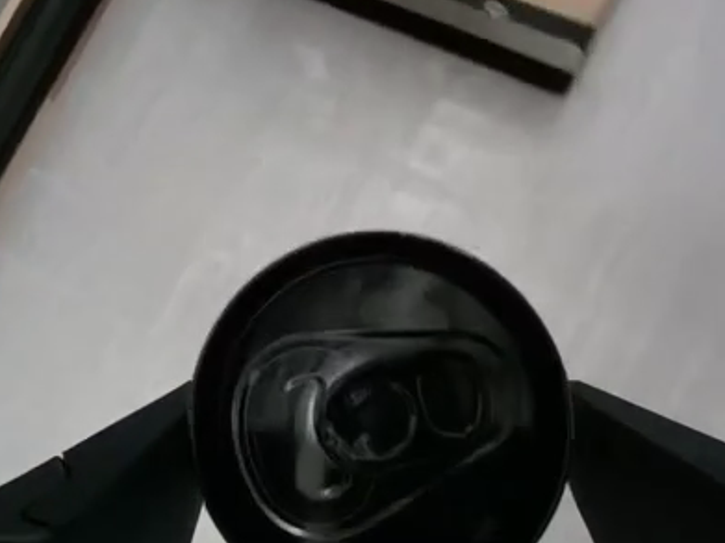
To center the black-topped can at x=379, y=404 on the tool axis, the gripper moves 0.2 centimetres to the left and 0.4 centimetres up.
